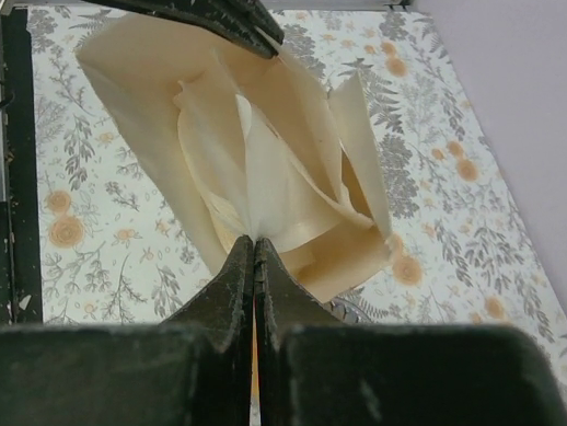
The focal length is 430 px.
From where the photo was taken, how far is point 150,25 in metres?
0.15

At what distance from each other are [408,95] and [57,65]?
55.4 centimetres

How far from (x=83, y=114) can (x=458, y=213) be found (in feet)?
1.86

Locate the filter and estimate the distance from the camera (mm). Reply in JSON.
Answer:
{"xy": [262, 142], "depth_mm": 150}

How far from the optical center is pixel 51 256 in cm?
48.4

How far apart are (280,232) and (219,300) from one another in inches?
2.63

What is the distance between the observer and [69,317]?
1.537 ft

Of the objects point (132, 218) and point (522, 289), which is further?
point (522, 289)

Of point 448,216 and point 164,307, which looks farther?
point 448,216

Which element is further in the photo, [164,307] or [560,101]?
[560,101]

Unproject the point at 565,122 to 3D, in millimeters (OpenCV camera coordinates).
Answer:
(402, -130, 626)

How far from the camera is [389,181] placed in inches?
25.97

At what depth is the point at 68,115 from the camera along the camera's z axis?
0.55 meters

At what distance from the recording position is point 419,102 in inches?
29.10

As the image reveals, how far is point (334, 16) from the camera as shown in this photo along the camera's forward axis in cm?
75.6

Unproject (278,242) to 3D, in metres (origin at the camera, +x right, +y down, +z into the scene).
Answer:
(-0.002, 0.010, 0.155)

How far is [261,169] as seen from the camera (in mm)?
149

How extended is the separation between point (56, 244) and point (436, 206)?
53.4cm
